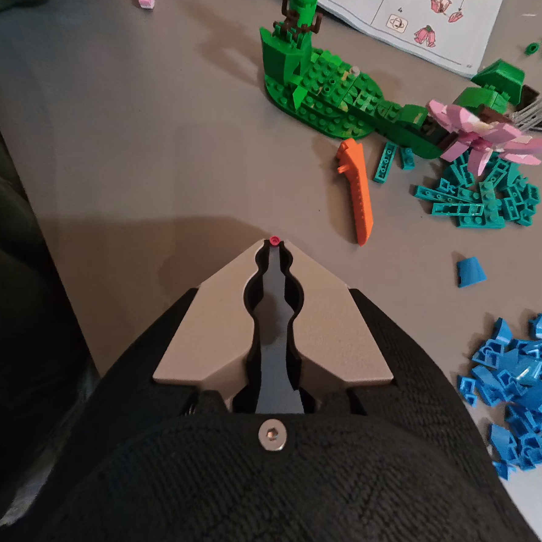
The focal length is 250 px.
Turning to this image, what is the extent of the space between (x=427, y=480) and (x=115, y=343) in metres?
0.155

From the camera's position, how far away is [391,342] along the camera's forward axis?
0.074 metres

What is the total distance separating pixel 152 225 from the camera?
0.159 meters

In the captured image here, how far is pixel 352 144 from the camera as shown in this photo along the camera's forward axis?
0.519ft

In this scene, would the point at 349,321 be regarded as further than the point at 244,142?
No

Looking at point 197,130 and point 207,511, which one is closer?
point 207,511

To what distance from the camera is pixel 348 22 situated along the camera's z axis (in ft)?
0.633

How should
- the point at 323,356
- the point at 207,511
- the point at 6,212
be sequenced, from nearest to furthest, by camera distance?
the point at 207,511
the point at 323,356
the point at 6,212

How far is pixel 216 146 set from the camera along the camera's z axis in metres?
0.172

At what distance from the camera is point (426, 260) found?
0.162 metres

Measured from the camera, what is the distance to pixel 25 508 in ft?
0.750

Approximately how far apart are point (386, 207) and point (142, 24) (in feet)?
0.772

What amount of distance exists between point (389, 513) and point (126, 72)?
10.41 inches

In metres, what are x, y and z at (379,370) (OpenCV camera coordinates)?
(0.029, 0.027, 0.067)

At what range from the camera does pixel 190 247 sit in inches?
6.20

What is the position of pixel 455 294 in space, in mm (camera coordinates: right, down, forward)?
(121, 15, 159)

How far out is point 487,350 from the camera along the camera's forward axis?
0.148 meters

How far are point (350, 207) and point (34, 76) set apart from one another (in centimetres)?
24.4

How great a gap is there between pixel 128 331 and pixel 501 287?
23.8 cm

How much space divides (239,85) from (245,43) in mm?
41

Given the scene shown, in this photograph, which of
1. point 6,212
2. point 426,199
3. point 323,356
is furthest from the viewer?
point 426,199

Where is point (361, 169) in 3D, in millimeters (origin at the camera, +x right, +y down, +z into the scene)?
(58, -65, 155)

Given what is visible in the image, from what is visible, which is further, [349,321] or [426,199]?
[426,199]
